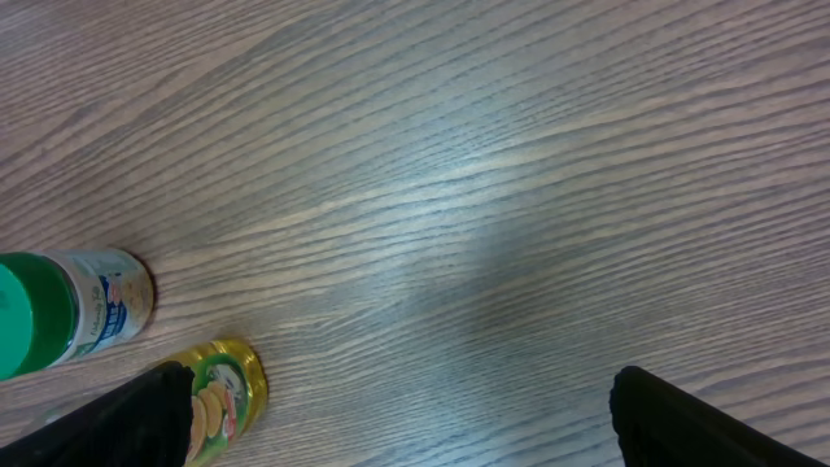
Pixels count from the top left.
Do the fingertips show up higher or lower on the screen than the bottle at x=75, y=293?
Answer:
Lower.
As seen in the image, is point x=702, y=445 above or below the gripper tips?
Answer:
Below.
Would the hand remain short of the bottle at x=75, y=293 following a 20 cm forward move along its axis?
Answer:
No.
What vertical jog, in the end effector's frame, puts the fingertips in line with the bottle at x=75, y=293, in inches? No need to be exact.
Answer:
Down 2 in.
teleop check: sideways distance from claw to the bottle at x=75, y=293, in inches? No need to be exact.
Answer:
Left 7 in.
